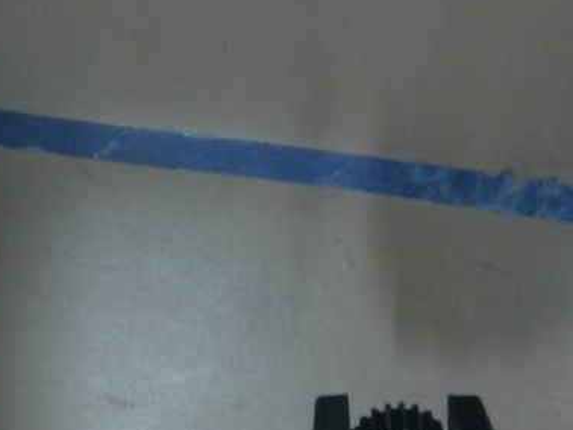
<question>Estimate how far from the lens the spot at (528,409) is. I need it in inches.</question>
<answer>7.6 in</answer>
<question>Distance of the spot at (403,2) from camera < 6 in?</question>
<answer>no</answer>
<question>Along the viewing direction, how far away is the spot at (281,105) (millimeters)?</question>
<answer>191 mm</answer>
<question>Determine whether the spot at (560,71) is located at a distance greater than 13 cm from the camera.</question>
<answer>yes</answer>
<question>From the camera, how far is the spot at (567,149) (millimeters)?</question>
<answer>183 mm</answer>
